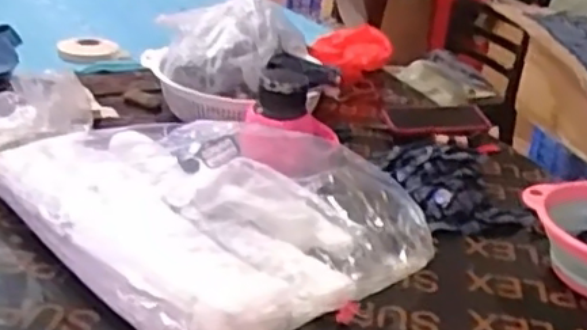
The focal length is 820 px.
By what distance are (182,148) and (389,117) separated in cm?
44.7

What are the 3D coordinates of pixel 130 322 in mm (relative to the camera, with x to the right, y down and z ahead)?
(-148, 144, 778)

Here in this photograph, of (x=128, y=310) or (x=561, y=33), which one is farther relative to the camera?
(x=561, y=33)

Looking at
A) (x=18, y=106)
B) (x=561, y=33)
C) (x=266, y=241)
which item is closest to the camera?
(x=266, y=241)

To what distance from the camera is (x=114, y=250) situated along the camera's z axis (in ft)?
2.69

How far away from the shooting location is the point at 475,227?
1032 millimetres

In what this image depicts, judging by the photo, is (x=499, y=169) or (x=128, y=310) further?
(x=499, y=169)

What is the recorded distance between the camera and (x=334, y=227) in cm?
91.3

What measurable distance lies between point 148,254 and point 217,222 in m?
0.09

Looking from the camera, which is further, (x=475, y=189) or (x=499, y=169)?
(x=499, y=169)

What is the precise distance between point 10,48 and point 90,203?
2.073 feet

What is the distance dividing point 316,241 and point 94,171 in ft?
0.85

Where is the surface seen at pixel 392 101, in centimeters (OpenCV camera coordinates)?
(17.5, -11.2, 143.3)

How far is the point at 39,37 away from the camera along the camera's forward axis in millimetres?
1439

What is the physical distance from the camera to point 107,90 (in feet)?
4.40

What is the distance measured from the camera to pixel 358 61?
139.2cm

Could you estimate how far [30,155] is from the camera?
0.98 meters

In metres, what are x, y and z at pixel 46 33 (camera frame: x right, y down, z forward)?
(-0.425, -0.228, 1.446)

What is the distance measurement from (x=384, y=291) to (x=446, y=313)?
0.232 ft

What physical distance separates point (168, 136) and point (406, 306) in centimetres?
37.3

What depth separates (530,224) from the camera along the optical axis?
1.06 meters

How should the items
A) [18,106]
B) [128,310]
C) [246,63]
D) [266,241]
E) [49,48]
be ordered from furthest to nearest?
[49,48]
[246,63]
[18,106]
[266,241]
[128,310]

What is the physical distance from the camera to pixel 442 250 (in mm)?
990
